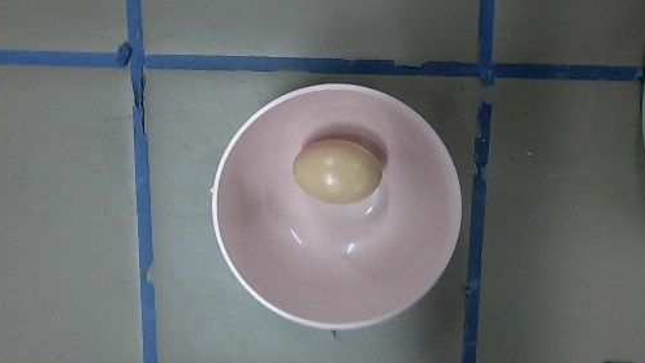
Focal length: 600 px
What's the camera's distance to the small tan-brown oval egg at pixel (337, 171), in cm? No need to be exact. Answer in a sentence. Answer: The depth of the small tan-brown oval egg at pixel (337, 171) is 38 cm.
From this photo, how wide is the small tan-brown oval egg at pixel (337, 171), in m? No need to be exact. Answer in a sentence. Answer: The small tan-brown oval egg at pixel (337, 171) is approximately 0.06 m in width.
